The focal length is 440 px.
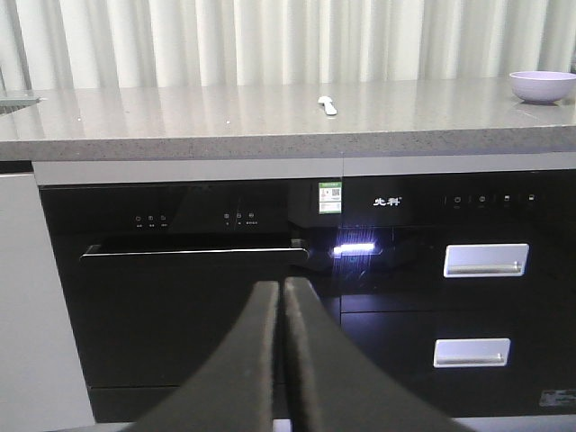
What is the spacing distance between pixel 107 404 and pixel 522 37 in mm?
1534

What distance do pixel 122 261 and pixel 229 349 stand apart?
88.2cm

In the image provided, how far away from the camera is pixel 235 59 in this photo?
4.562ft

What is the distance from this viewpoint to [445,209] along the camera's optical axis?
0.877 m

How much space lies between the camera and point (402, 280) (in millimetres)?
938

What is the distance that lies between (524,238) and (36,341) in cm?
105.2

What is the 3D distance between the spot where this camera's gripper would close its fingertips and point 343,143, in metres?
0.716

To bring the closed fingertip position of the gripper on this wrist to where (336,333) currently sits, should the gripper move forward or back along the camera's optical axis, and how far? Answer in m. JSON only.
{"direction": "back", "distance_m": 0.031}

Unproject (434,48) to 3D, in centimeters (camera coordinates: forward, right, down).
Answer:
(138.1, 48.2, -45.9)

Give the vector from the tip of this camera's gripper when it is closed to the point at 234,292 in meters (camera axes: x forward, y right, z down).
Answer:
(0.826, -0.091, 0.171)

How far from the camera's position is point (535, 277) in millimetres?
932

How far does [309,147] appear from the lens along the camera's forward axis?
0.818 metres

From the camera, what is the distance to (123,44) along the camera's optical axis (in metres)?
1.385

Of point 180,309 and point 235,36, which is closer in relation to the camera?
point 180,309

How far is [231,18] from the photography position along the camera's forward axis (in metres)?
1.358

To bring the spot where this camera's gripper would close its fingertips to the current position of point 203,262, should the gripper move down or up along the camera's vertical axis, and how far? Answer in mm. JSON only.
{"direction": "down", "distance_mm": 102}

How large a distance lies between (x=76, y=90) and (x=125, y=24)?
255 mm

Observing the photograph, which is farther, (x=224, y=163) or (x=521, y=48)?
(x=521, y=48)

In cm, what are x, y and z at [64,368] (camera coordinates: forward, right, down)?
(102.1, -48.2, 38.8)

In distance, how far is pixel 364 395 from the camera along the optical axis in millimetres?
68

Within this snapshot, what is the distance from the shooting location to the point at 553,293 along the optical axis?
946mm

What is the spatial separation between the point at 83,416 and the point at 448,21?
1.453 metres

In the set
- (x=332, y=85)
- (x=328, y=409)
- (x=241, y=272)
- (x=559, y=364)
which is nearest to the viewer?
(x=328, y=409)

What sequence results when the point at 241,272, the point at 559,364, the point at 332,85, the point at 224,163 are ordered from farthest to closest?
the point at 332,85 > the point at 559,364 > the point at 241,272 > the point at 224,163

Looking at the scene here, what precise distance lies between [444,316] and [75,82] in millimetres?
1256

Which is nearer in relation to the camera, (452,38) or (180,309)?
(180,309)

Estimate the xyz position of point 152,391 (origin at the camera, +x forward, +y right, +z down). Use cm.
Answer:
(105.3, -29.1, 45.3)
